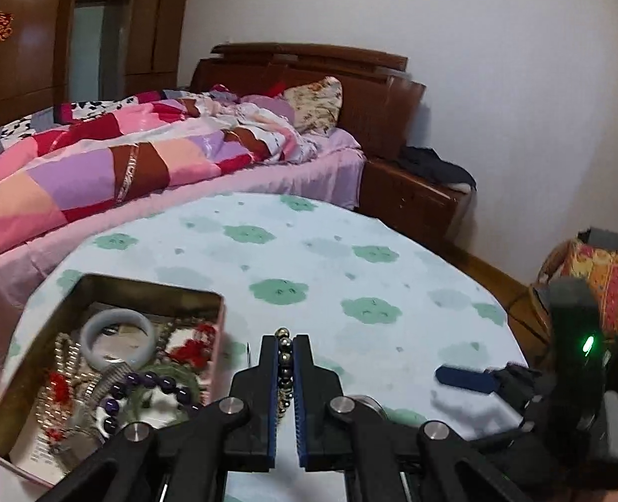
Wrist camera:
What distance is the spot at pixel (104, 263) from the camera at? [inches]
That's 12.5 in.
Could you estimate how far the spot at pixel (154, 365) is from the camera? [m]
0.216 m from the camera.
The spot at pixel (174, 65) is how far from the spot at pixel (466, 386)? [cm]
Approximately 379.2 cm.
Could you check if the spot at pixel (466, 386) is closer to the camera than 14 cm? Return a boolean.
false
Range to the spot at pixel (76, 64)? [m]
2.312 m or so.
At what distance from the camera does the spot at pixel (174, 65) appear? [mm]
It's about 2799 mm away.
